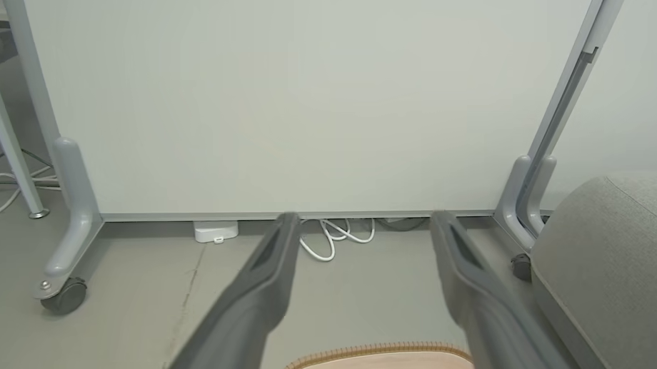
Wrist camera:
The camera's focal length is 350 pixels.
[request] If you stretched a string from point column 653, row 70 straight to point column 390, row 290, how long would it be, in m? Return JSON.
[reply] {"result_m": 0.789}
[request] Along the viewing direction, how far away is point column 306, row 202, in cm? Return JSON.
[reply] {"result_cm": 80.2}
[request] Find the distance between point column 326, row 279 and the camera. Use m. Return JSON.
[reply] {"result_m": 0.748}
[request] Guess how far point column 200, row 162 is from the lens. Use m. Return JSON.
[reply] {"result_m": 0.726}
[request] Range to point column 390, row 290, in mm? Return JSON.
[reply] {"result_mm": 729}
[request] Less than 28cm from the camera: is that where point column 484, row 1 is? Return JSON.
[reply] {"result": false}
